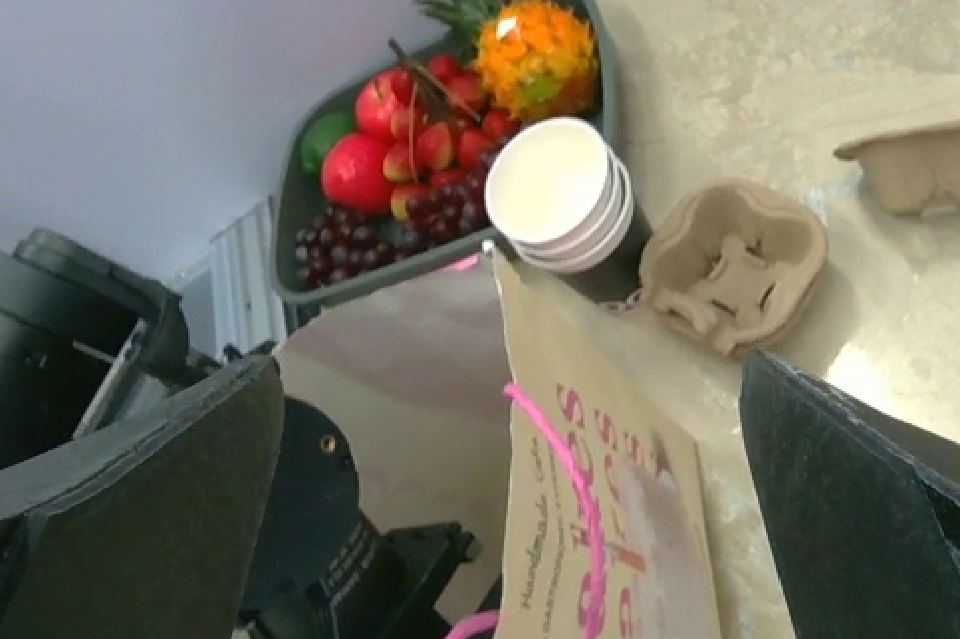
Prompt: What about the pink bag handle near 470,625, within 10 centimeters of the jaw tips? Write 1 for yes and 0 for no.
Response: 0

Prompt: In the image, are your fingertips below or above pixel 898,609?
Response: above

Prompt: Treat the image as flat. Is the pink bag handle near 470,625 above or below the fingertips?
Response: below

